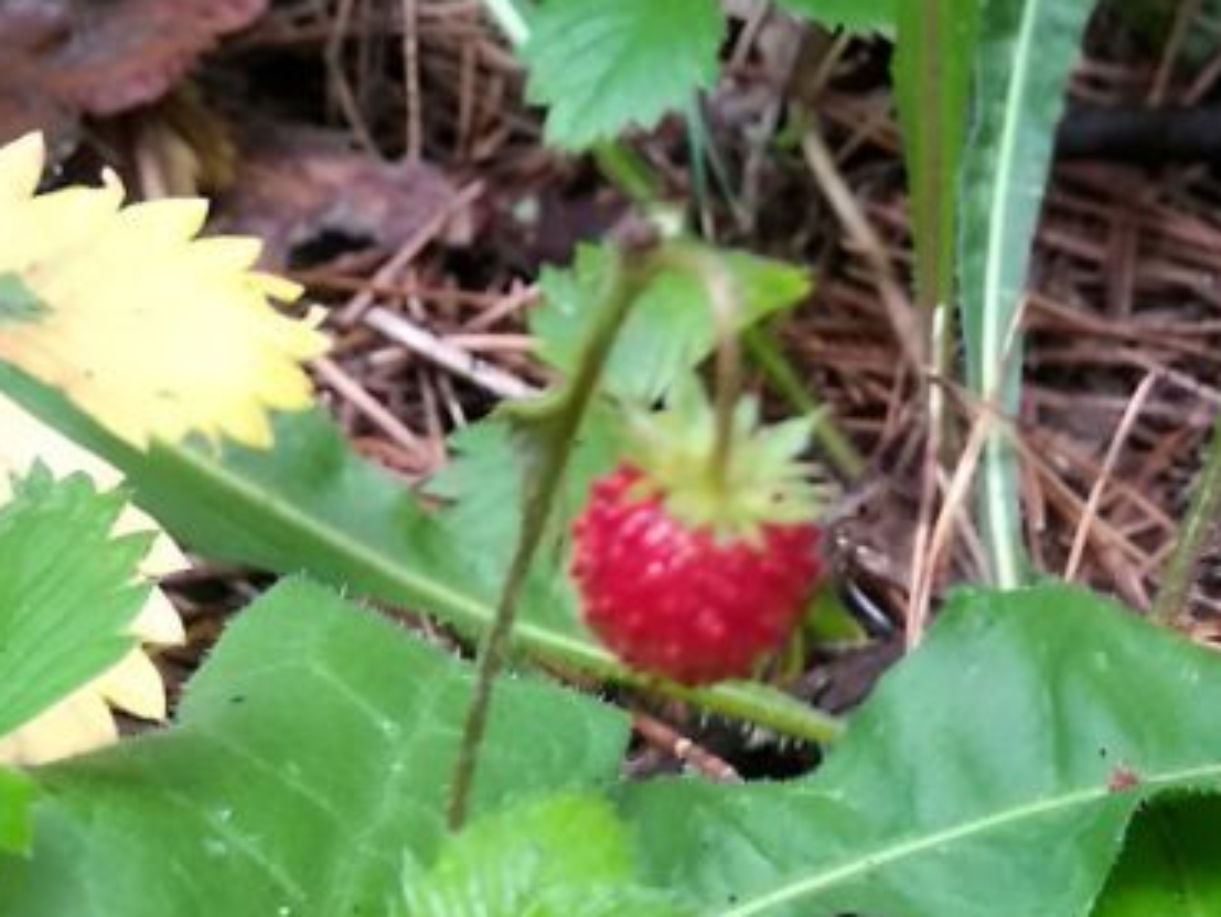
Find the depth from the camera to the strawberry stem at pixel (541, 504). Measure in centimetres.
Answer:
14.8 centimetres
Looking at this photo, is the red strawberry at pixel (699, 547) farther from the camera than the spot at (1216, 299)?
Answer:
Nope
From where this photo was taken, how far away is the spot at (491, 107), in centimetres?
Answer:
25.0 centimetres
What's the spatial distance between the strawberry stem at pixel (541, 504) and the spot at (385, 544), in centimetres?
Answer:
5.0 centimetres
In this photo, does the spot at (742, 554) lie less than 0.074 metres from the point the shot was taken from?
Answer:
Nope
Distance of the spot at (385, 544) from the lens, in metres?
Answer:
0.196 metres
